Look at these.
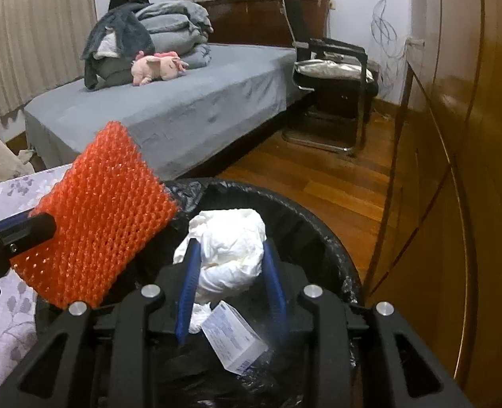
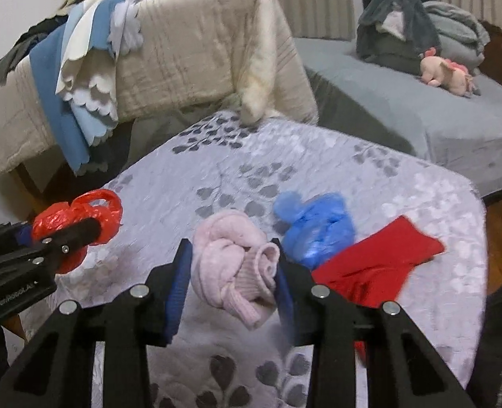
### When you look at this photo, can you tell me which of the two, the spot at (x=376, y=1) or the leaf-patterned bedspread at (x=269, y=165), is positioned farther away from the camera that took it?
the spot at (x=376, y=1)

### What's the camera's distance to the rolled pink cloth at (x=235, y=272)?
110 millimetres

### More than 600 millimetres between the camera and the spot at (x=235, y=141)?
nope

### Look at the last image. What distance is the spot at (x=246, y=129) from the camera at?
456 millimetres

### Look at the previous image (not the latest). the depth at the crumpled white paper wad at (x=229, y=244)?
115 millimetres

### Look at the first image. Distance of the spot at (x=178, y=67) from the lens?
1071 millimetres

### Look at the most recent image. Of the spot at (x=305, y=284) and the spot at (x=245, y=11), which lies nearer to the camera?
the spot at (x=305, y=284)

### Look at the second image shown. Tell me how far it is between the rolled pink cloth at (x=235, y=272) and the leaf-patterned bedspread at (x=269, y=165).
276 millimetres

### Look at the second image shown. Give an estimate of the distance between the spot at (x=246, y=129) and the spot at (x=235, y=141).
46 millimetres

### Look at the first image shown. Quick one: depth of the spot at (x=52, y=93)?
1297 millimetres

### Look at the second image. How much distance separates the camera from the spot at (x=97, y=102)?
380 millimetres

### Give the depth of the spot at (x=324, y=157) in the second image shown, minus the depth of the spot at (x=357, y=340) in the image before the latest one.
301 millimetres

